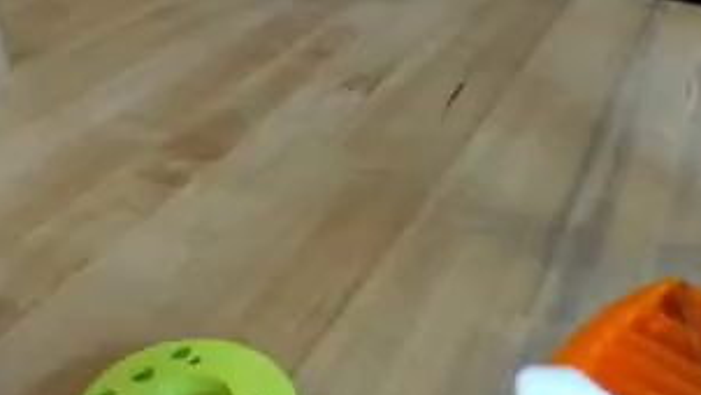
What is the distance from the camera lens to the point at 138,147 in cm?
57.8

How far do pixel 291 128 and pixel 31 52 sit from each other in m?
0.23

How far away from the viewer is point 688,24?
2.716 ft

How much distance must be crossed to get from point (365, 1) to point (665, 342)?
726 mm

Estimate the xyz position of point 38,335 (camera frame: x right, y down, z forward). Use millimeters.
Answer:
(-146, 67, 422)

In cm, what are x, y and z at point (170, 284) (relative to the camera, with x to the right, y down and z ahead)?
(-9.2, 4.6, 45.6)

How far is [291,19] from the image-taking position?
0.78 m

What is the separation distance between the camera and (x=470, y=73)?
0.70 metres

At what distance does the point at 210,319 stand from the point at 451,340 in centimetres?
12.1

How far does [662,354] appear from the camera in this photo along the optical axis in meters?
0.14

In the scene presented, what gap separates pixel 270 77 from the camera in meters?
0.68

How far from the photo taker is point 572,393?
0.12m

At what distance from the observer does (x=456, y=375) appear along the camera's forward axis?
399mm

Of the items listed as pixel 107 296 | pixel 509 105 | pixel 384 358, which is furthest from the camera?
pixel 509 105

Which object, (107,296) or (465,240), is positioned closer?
(107,296)

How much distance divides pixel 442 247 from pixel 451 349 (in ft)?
0.29

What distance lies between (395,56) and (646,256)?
0.31 m

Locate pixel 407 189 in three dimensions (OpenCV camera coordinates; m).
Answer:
(0.037, -0.005, 0.545)

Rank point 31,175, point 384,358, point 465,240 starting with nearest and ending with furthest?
point 384,358 < point 465,240 < point 31,175

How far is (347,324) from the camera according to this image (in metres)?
0.43

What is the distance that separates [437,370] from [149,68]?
38.4cm

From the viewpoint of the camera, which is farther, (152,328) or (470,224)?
(470,224)

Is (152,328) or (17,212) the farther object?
(17,212)
